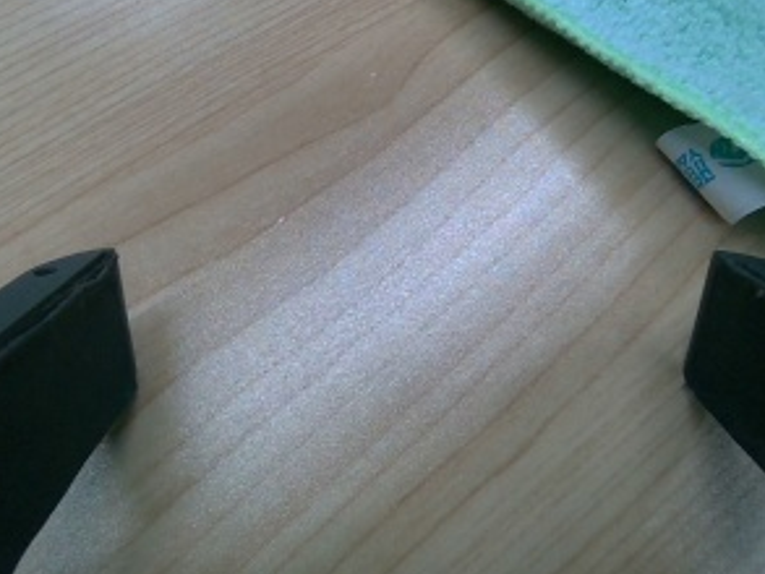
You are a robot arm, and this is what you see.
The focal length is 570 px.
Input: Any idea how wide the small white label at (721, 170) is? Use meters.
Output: 0.01
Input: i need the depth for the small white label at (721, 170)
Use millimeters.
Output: 107
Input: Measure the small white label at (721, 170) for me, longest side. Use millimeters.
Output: 23
